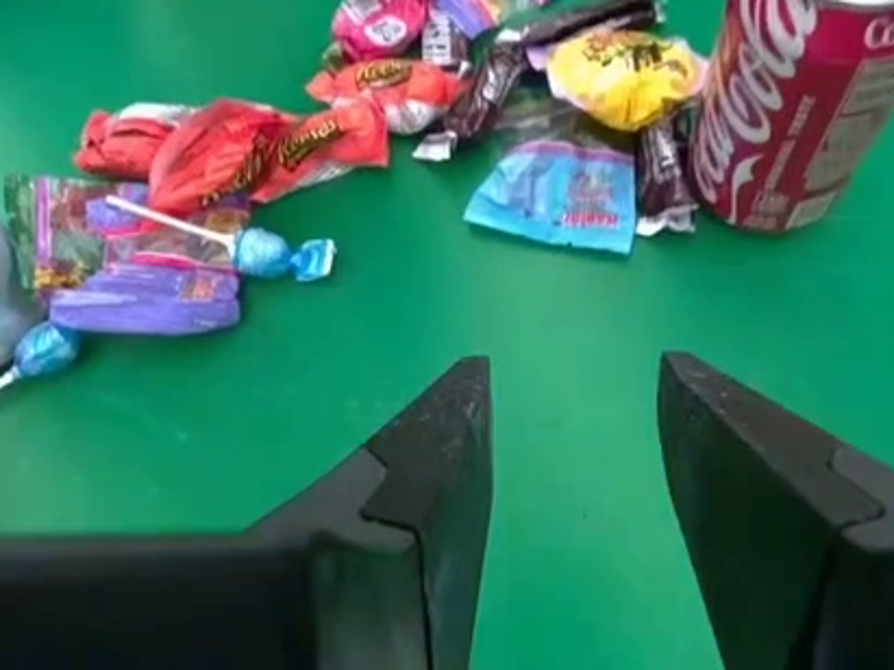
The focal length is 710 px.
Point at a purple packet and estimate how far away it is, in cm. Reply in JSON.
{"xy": [140, 299], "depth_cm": 28.0}
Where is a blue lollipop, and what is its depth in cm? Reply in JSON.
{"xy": [48, 346], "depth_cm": 28.4}
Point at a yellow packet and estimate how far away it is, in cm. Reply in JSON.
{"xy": [627, 72], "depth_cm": 29.4}
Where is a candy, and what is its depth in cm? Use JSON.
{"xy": [405, 85], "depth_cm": 32.5}
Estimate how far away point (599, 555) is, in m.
0.25
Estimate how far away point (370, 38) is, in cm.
34.4
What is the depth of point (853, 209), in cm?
30.0
